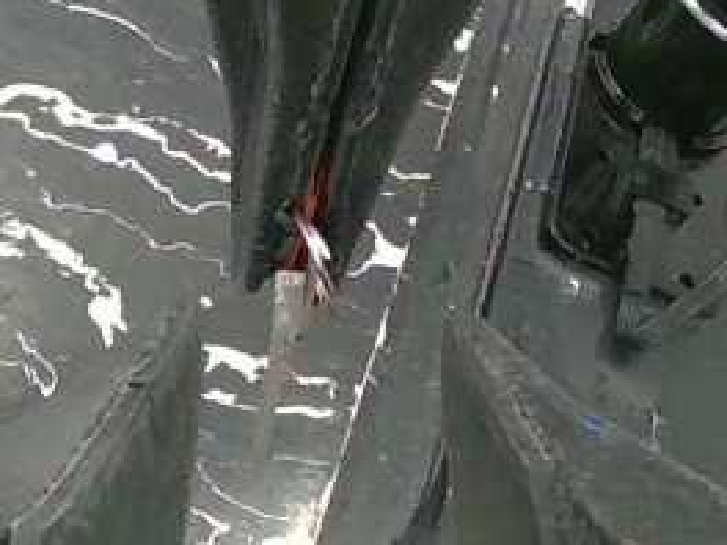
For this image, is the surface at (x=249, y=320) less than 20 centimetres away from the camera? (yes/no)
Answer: no
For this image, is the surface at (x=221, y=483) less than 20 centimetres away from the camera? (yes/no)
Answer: no
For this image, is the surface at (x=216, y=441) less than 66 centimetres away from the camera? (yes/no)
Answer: yes
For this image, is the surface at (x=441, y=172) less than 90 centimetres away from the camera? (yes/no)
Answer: yes
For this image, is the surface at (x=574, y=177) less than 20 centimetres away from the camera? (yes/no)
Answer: no
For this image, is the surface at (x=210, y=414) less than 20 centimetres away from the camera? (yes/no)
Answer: no
